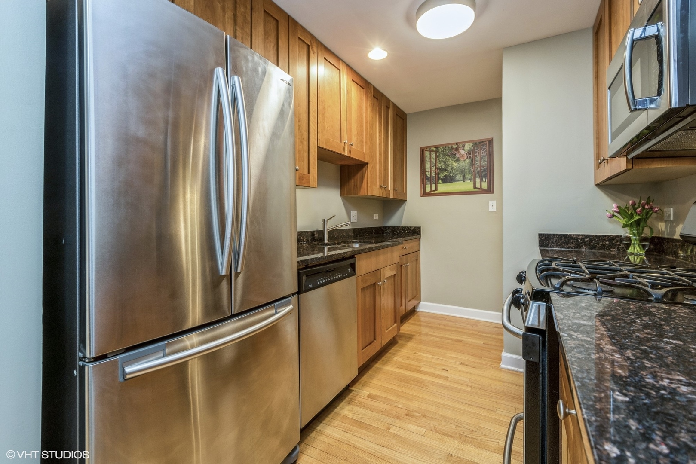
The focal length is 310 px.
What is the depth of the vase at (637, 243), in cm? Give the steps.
Endpoints: (636, 226), (636, 255)
Actual size ≈ 17.3 cm
Size in the image = 255 - 226 = 29 px
Distance = focal length * actual size / size in the image = 310 * 17.3 / 29 = 184.9 cm
